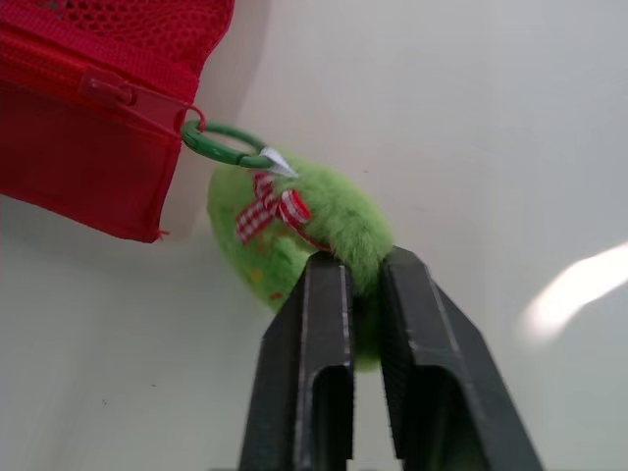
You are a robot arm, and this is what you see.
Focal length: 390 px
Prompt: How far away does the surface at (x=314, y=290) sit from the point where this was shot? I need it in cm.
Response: 7.2 centimeters.

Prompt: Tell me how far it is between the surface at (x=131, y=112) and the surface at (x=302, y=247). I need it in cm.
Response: 6.8 centimeters.

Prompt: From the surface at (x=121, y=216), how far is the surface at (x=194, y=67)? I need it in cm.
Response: 5.7 centimeters.

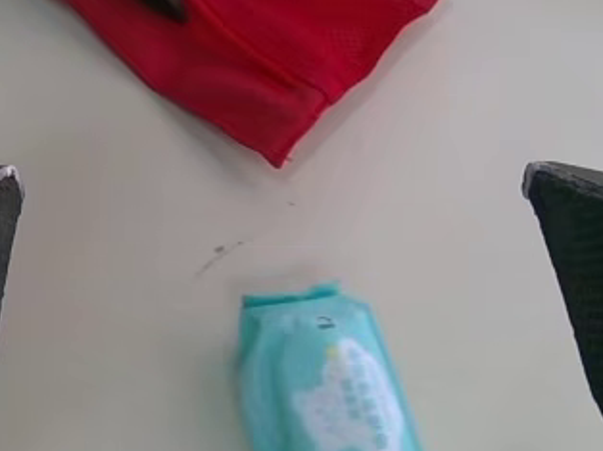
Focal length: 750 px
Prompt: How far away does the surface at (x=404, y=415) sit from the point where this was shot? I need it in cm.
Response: 23.5 centimeters.

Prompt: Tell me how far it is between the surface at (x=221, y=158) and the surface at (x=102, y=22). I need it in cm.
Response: 7.9 centimeters.

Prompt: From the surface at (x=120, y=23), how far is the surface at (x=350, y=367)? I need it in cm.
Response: 17.4 centimeters.

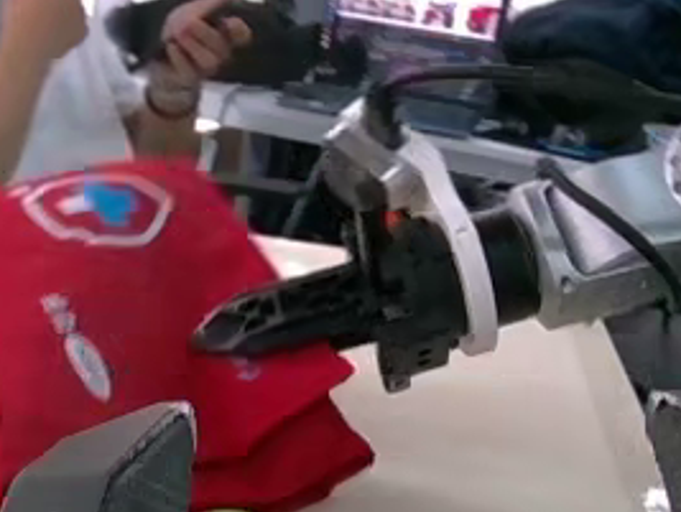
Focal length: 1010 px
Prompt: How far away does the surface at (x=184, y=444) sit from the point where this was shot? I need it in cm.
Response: 10.2 centimeters.

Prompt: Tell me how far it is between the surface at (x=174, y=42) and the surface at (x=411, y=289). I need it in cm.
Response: 81.9 centimeters.

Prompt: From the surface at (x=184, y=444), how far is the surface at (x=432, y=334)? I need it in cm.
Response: 29.7 centimeters.

